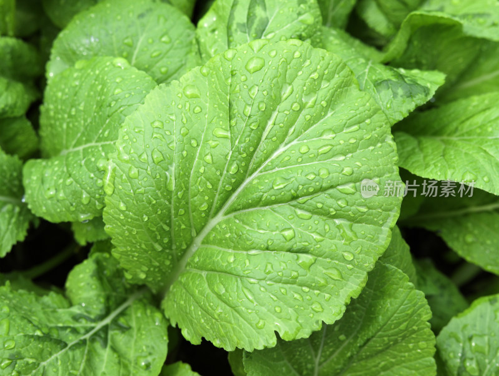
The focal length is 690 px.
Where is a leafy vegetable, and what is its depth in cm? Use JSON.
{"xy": [251, 197], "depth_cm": 35.2}
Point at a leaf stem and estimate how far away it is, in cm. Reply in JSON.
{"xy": [50, 263], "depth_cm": 47.5}
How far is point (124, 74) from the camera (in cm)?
38.2
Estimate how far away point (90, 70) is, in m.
0.393
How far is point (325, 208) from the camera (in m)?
0.343
